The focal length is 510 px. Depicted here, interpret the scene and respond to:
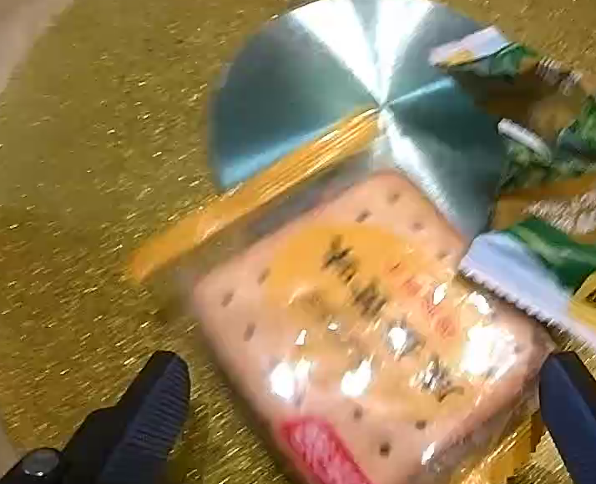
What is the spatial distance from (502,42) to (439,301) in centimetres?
8.4

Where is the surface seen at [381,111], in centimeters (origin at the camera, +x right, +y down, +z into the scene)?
(2.6, -4.2, 16.1)

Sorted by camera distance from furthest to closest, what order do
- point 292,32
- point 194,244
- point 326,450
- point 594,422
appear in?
point 292,32 → point 194,244 → point 326,450 → point 594,422

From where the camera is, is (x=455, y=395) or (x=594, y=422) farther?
(x=455, y=395)

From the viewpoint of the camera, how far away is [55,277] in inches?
6.09

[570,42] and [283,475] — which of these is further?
[570,42]

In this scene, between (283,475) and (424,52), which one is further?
(424,52)

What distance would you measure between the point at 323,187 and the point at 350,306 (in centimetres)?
3.3

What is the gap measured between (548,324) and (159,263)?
0.096m

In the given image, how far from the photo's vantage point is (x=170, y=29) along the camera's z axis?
0.633 ft

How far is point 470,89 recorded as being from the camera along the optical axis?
0.140 meters

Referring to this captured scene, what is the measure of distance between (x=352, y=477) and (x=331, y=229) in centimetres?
5.7

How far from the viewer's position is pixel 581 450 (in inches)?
3.27

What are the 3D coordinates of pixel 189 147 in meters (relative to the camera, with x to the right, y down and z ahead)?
(-0.037, -0.031, 0.168)

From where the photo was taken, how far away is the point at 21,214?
165 mm

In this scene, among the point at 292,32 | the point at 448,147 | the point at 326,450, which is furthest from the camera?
the point at 292,32

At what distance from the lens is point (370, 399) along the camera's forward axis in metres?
0.105

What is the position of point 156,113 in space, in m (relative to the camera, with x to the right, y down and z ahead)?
(-0.051, -0.045, 0.176)

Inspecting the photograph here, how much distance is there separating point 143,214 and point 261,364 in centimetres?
7.4

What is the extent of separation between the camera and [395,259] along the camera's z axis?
0.118 m

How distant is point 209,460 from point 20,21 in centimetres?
25.4

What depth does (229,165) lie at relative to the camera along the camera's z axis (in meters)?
0.160

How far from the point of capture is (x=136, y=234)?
0.158m
